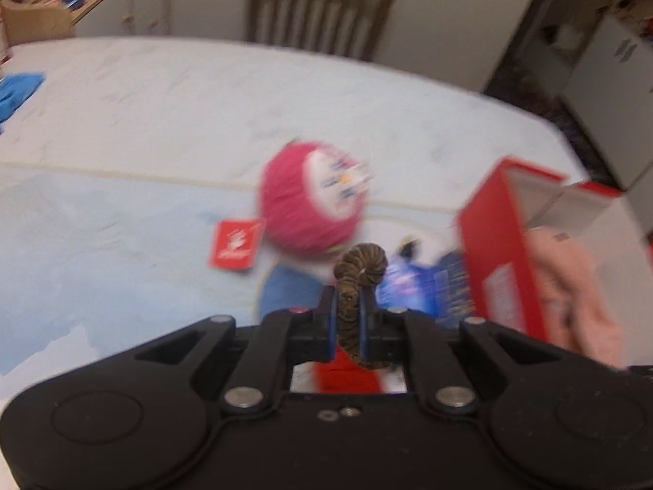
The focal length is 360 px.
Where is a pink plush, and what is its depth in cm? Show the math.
Location: (311, 188)
Edge pixels: (302, 254), (322, 143)
Size in the image = √((322 - 302)² + (254 - 143)²) = 113 px
Actual size ≈ 9.9 cm
Distance = focal length · actual size / size in the image = 360 · 9.9 / 113 = 31.5 cm
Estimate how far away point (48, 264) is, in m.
0.247
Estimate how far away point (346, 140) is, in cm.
45.2
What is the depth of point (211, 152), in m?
0.383
